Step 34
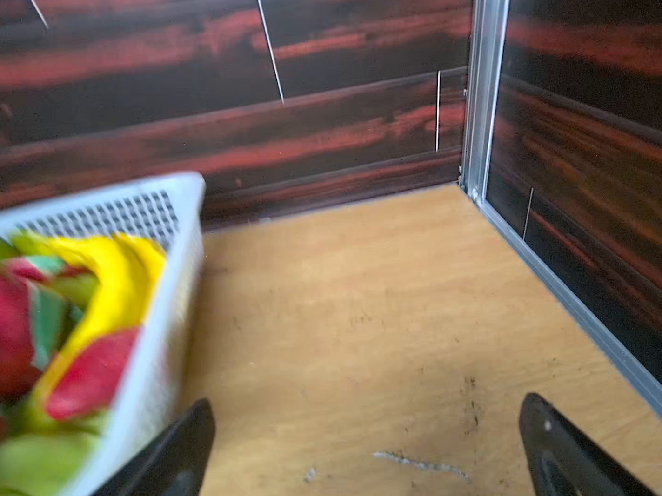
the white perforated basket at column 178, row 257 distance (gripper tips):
9in
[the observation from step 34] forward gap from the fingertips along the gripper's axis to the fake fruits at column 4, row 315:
4in
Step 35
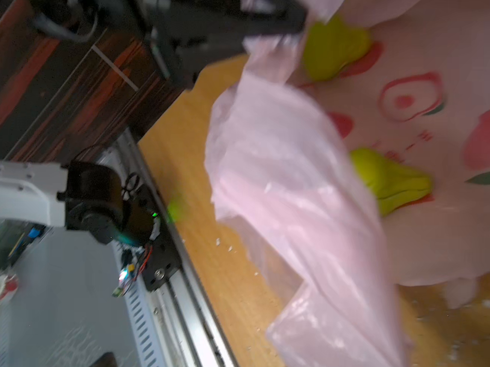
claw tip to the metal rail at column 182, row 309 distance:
11in
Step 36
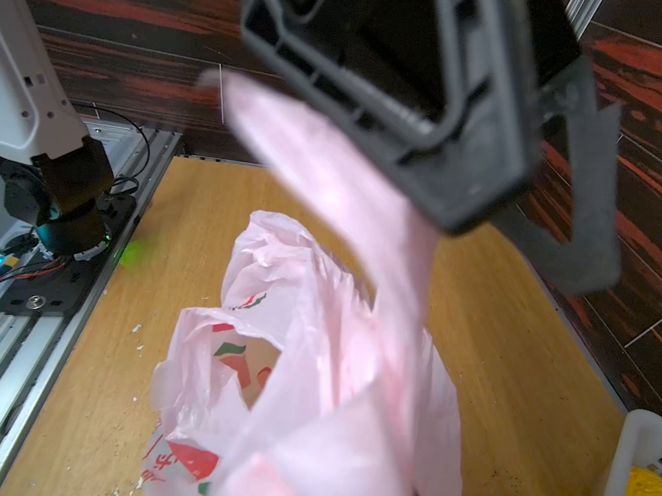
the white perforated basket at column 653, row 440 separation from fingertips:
16in
